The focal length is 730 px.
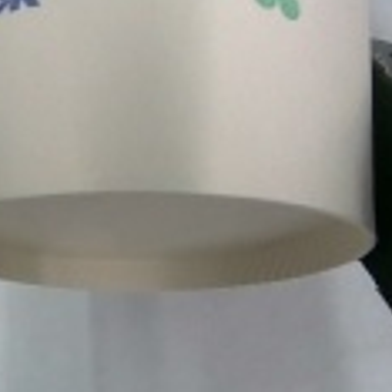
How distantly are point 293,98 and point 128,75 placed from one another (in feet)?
0.054

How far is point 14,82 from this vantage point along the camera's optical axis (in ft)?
0.217

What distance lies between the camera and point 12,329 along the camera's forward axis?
0.186 meters

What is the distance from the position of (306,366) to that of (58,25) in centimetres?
15.0

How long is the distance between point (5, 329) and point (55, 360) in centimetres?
1.5

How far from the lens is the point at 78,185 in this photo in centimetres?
6.6

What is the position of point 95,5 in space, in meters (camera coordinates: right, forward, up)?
(-0.009, 0.063, 0.017)

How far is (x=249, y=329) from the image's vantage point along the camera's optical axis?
0.649 feet

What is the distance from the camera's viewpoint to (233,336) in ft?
0.644

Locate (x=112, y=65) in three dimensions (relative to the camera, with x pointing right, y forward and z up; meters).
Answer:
(-0.008, 0.064, 0.012)

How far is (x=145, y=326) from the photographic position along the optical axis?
19.3cm

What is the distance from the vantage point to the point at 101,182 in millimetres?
66

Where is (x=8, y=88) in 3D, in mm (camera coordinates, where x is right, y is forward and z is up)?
(-18, 66, 10)

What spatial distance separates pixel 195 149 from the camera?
67 mm

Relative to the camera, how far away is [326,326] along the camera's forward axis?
202 millimetres
